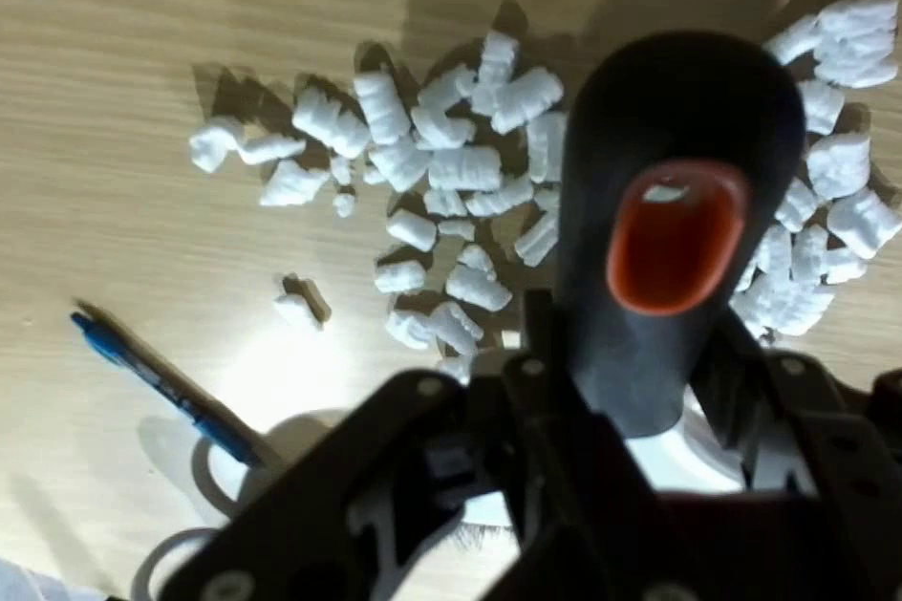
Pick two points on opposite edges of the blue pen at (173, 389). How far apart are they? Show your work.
Physical span ≈ 13.0 cm
Edge pixels: (72, 312), (259, 456)
Span in the image = √((259 - 72)² + (456 - 312)²) = 236 px
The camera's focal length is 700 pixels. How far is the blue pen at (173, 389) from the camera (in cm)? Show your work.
Distance from the camera = focal length · physical span / span in the image = 700 · 13.0 / 236 = 38.6 cm
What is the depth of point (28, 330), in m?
0.380
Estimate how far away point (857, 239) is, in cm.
29.8
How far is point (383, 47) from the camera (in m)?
0.276
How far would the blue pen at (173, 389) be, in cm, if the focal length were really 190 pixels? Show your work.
Distance from the camera = focal length · physical span / span in the image = 190 · 13.0 / 236 = 10.5 cm
